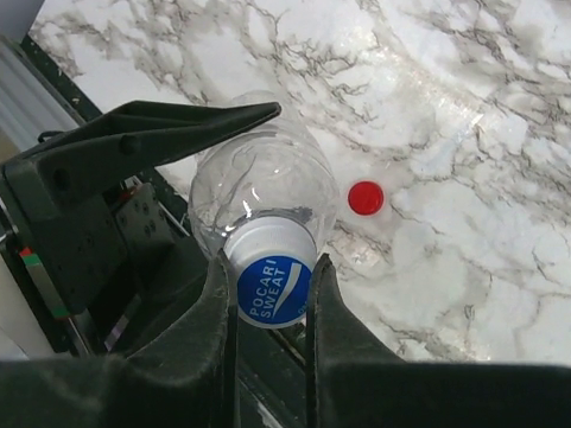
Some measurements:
Imagine someone sliding the bottle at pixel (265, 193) over to the red cap at pixel (365, 196). Right or left, in the image? -> right
Imagine the robot picked up the bottle and placed it at the red cap at pixel (365, 196). Would it have moved the object closer to the camera or farther from the camera? -> farther
I'm curious, is the red cap at pixel (365, 196) narrower than 2.7 in? (Y/N) -> Y
